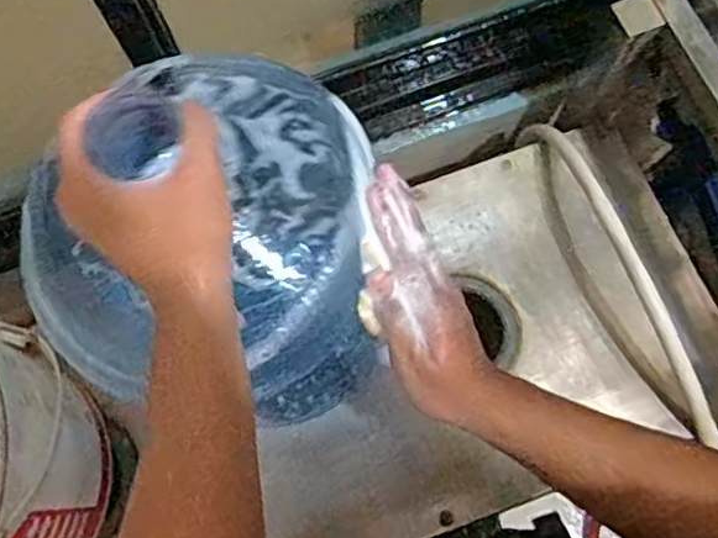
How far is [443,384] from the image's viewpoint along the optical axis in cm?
50.2

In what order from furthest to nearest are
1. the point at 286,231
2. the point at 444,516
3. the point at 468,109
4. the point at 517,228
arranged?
1. the point at 468,109
2. the point at 517,228
3. the point at 444,516
4. the point at 286,231

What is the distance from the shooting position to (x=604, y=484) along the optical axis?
496 mm

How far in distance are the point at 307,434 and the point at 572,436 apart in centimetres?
36.2

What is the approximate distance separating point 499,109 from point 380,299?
55.6 centimetres

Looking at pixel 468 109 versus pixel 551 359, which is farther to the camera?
pixel 468 109

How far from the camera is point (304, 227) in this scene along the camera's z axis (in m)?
0.477

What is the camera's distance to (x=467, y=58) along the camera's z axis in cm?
95.1

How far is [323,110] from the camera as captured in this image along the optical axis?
0.509 meters

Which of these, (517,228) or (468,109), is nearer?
(517,228)

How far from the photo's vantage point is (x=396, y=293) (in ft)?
1.627

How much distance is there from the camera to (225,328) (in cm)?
41.0

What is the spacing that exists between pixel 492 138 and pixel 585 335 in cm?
30.3

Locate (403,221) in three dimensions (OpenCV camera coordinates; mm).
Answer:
(30, -33, 507)

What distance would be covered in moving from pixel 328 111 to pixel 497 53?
49.2cm

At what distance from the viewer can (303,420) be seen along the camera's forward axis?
807 millimetres

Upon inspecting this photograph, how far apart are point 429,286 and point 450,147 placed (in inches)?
21.46

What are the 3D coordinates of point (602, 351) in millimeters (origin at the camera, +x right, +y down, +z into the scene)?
(261, 87, 819)

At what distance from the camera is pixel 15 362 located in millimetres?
683

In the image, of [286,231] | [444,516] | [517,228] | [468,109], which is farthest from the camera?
[468,109]

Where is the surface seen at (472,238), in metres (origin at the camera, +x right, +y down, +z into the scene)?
(0.131, -0.037, 0.867)

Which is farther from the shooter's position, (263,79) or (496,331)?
(496,331)
